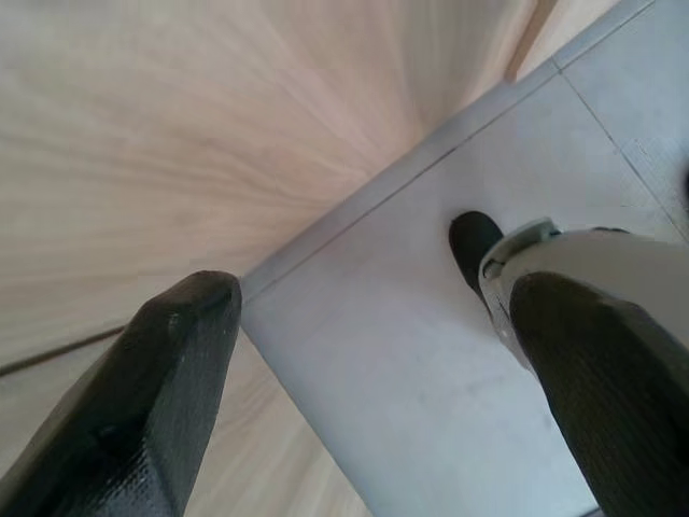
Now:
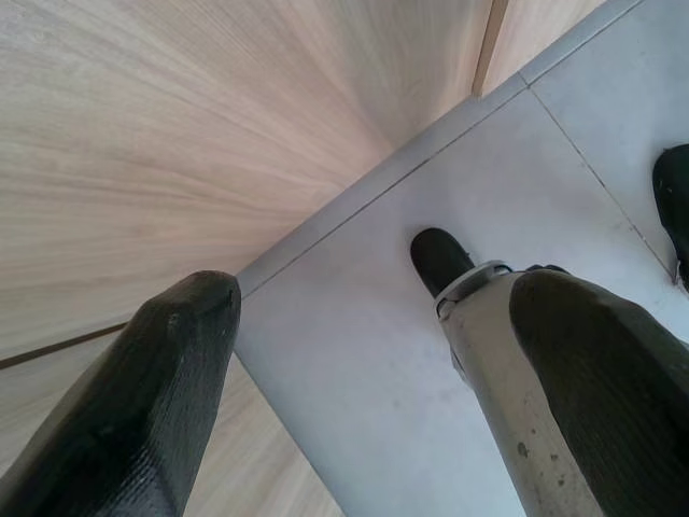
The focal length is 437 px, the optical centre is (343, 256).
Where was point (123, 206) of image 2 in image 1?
[176, 191]
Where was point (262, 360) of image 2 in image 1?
[283, 353]
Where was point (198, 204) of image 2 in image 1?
[244, 190]
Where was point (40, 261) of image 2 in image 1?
[89, 250]
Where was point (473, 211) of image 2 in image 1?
[502, 201]
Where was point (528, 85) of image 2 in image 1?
[560, 70]
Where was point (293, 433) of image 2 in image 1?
[315, 427]
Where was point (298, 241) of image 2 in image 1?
[321, 232]
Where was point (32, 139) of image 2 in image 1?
[108, 112]
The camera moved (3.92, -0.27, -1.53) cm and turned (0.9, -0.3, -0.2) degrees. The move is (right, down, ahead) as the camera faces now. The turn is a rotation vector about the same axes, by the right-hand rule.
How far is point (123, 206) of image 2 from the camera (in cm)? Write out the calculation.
Same point in image 1: (176, 191)
Lens distortion: small
With the camera's turn undone = (176, 191) rotated by (-0.9, 0.3, 0.2) degrees = (179, 198)
Shift in x = 179 - 123 = 56 px
Pixels from centre = 179 - 343 = -164 px
Depth = (focal length · move right - pixels from centre · move ahead) / shift = (437 · 3.92 - (-164) · (-1.53)) / 56 = (1713.04 - 250.92) / 56 = 1462.12 / 56 = 26.1 cm
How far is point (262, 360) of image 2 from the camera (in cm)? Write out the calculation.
Same point in image 1: (283, 353)
Lens distortion: small
With the camera's turn undone = (283, 353) rotated by (-0.9, 0.3, 0.2) degrees = (285, 360)
Shift in x = 285 - 262 = 23 px
Pixels from centre = 285 - 343 = -58 px
Depth = (focal length · move right - pixels from centre · move ahead) / shift = (437 · 3.92 - (-58) · (-1.53)) / 23 = (1713.04 - 88.74) / 23 = 1624.3 / 23 = 70.6 cm
